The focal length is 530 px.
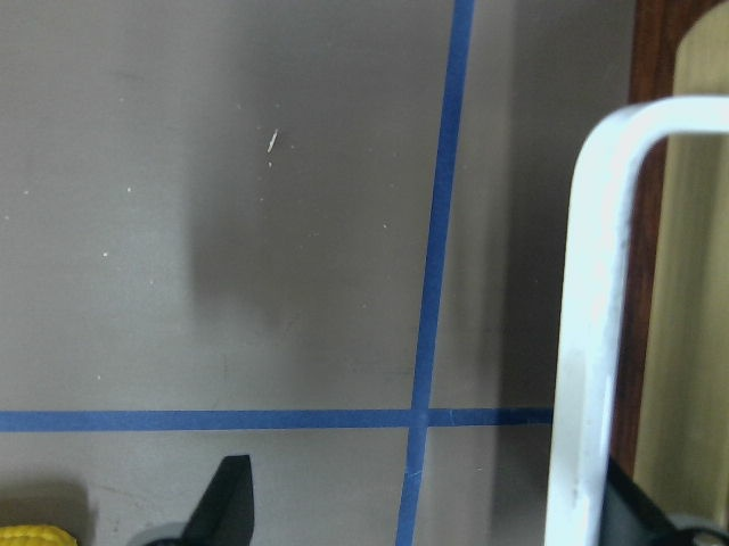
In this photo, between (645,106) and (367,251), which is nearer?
(645,106)

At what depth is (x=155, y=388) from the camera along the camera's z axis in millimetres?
247

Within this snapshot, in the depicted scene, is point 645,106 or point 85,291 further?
point 85,291

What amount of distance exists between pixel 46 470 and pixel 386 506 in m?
0.169

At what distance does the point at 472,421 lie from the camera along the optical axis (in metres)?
0.290

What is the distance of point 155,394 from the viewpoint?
248 mm

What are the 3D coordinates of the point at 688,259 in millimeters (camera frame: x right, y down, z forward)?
(98, -5, 160)

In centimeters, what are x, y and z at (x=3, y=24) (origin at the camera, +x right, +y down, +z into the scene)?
(-14.4, -9.9, 20.7)

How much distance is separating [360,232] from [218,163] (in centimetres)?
7.3

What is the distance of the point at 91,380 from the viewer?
9.45 inches

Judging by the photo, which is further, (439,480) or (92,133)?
(439,480)

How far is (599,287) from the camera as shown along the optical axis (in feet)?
0.443

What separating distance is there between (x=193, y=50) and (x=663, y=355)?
0.216 metres

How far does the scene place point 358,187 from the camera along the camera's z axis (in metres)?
0.252

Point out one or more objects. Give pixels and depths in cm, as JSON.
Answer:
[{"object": "handle", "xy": [587, 341], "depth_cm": 13.6}]

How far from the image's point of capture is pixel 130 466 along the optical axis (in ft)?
0.825

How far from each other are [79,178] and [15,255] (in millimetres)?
43

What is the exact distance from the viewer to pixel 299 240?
25.0cm
